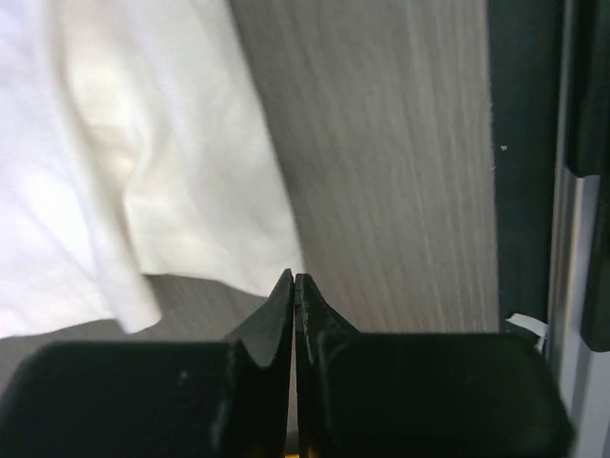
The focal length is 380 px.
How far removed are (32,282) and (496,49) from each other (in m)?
0.291

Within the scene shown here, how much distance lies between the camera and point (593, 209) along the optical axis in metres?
0.197

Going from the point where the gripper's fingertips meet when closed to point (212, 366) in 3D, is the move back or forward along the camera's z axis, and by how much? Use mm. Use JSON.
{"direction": "back", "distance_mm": 117}

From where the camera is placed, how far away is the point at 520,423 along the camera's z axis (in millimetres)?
30

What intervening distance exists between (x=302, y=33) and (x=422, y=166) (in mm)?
83

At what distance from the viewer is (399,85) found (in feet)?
0.537

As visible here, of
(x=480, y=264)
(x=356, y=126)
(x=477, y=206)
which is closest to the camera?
(x=356, y=126)

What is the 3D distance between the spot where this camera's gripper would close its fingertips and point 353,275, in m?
0.080

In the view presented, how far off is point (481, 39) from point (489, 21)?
1.3 centimetres

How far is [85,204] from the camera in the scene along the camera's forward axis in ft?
0.596

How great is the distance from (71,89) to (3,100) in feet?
0.167

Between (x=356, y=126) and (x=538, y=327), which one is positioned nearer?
(x=356, y=126)

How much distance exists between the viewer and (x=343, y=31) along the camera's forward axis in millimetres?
153

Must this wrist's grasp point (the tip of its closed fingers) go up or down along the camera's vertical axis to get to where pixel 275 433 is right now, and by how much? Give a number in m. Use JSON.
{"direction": "down", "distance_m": 0.018}

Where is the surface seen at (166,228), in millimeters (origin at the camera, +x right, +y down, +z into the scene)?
(-73, -1, 195)

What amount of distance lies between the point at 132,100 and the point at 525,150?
19.2 cm

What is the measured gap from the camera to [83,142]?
0.548 ft

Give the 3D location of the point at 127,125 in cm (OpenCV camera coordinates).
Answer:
(-7.9, -4.7, 16.5)

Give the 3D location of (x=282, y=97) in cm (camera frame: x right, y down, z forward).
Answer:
(-1.1, -6.0, 16.9)

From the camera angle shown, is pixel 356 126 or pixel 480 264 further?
pixel 480 264

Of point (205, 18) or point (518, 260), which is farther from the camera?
point (518, 260)

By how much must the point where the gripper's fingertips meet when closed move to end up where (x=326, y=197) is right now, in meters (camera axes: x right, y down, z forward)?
(0.014, -0.036, 0.046)

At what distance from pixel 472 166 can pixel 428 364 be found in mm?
172

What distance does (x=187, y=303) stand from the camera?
9.46 inches

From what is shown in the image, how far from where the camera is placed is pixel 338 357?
0.112 feet

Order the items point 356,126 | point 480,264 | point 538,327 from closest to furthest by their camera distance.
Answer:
point 356,126, point 480,264, point 538,327

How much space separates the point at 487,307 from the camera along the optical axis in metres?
0.234
